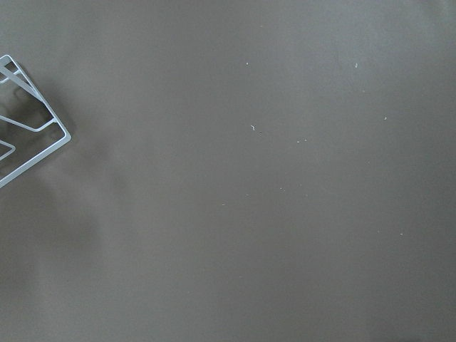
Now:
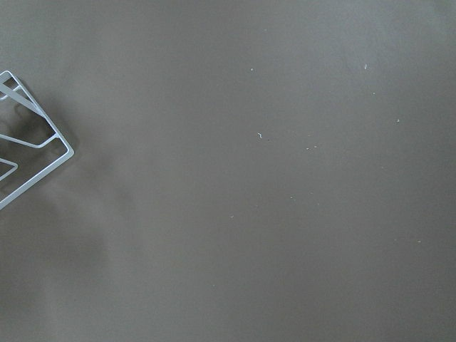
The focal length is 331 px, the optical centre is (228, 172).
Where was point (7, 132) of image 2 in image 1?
[6, 115]
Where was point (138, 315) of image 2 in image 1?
[129, 296]
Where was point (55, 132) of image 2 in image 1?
[53, 117]
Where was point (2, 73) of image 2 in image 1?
[2, 57]
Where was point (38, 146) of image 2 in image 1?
[36, 129]
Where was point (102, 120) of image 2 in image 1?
[100, 107]
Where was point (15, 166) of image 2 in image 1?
[12, 148]
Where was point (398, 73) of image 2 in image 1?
[387, 72]
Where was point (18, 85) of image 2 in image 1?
[18, 69]
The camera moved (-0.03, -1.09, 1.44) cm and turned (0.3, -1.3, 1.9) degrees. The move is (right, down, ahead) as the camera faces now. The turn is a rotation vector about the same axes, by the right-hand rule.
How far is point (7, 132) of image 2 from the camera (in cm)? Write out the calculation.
In image 1: (6, 115)
Lens distortion: small
With the camera's turn undone = (6, 115) rotated by (-0.3, 1.3, -1.9) degrees = (15, 125)
Parallax in x = 15 − 7 = 8 px, too small to triangulate
Estimated depth ≈ 40.2 cm
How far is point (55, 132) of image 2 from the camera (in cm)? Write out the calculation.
In image 1: (53, 117)
Lens distortion: small
With the camera's turn undone = (53, 117) rotated by (-0.3, 1.3, -1.9) degrees = (61, 125)
Parallax in y = 125 − 132 = -7 px, too small to triangulate
Estimated depth ≈ 40.2 cm
